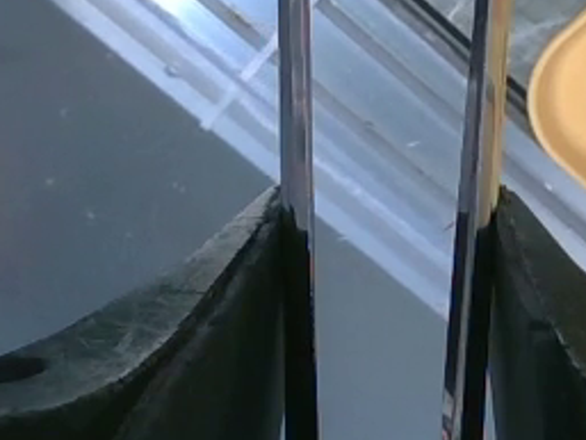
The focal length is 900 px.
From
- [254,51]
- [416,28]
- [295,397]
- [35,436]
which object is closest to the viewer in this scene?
[35,436]

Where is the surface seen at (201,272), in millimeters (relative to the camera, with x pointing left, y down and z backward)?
(10, 6, -109)

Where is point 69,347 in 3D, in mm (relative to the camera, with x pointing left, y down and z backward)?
(20, 11, -88)

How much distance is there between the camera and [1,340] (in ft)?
1.511

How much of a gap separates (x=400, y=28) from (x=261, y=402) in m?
0.214

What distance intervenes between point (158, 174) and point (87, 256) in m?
0.061

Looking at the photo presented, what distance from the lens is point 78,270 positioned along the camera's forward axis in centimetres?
41.9

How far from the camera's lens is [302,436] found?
0.131 metres

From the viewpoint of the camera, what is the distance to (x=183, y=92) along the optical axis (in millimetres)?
350

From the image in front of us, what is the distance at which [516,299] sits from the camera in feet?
0.321

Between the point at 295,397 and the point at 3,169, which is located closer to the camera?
the point at 295,397

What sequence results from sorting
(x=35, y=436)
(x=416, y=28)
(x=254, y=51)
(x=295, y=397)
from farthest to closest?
(x=254, y=51) → (x=416, y=28) → (x=295, y=397) → (x=35, y=436)

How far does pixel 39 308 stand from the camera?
44.0cm

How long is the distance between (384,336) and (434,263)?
47mm

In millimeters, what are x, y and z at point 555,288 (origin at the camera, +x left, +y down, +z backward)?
(-29, 8, -98)

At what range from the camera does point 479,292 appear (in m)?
0.132

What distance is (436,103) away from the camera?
322 millimetres

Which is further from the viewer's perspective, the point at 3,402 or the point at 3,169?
the point at 3,169

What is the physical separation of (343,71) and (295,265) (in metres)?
0.196

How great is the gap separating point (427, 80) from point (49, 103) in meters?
0.153

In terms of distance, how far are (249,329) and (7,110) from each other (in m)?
0.294

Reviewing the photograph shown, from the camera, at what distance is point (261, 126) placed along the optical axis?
0.348 m
